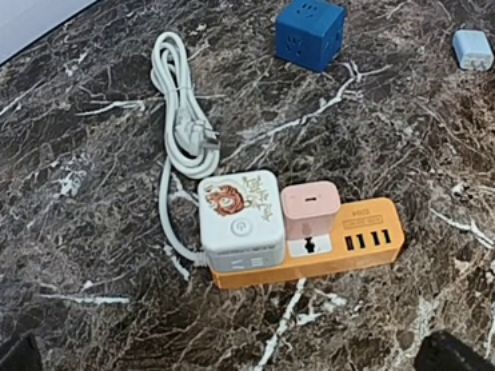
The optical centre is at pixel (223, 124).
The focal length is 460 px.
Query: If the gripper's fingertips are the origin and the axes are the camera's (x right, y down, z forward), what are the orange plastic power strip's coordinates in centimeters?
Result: (11.2, 3.5, 25.6)
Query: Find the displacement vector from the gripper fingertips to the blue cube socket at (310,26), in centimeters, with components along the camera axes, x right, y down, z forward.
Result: (8.9, -15.8, 37.8)
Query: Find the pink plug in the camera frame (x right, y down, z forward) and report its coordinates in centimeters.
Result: (6.3, 5.7, 32.5)
